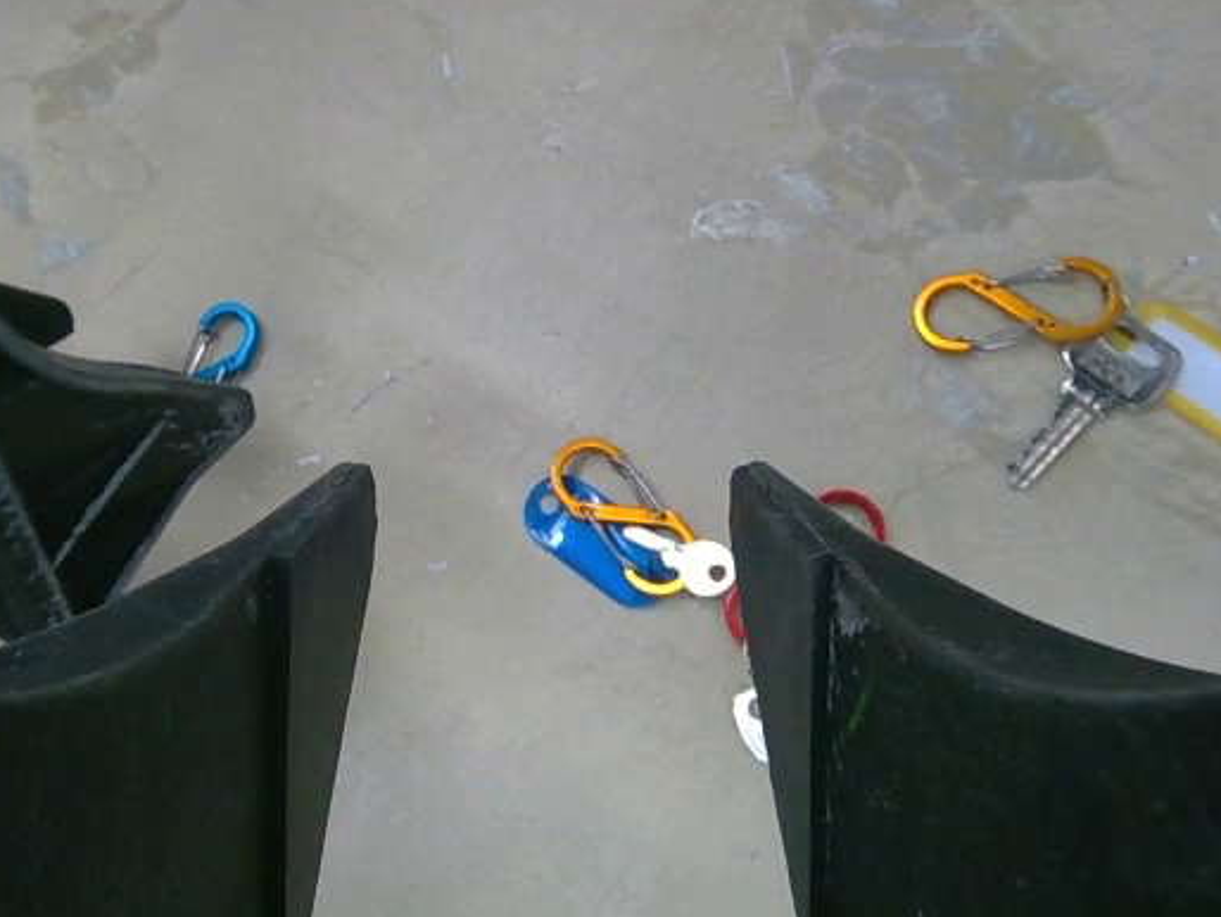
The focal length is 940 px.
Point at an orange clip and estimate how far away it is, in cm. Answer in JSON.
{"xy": [1034, 321], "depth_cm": 24.5}
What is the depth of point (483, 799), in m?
0.259
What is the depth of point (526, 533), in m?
0.274
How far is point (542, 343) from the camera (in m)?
0.286
